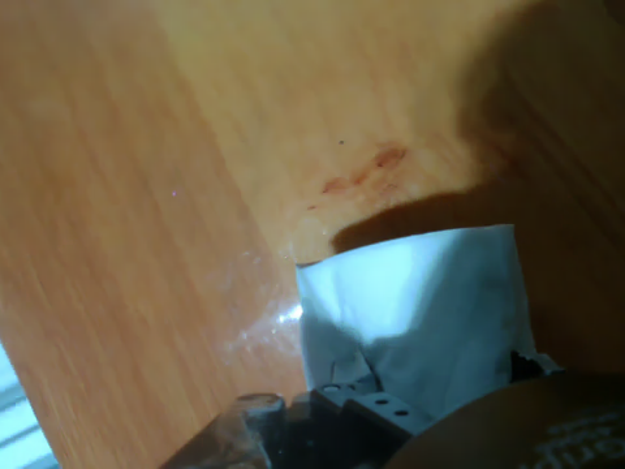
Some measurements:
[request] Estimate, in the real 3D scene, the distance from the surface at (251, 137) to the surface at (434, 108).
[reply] Roughly 0.101m.
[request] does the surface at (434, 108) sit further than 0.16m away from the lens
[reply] Yes.
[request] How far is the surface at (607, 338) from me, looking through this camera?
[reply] Roughly 0.306m.
